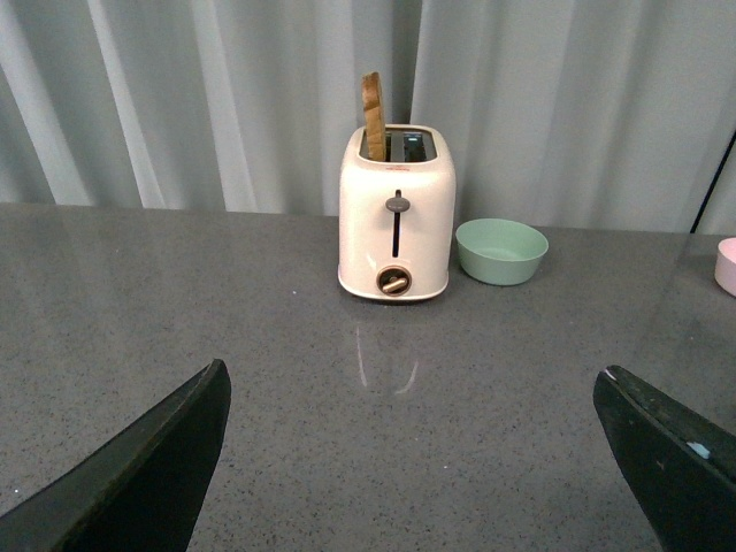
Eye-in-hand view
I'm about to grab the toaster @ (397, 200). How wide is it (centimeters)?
About 12.4 cm.
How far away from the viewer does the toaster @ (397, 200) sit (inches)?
About 18.0 in.
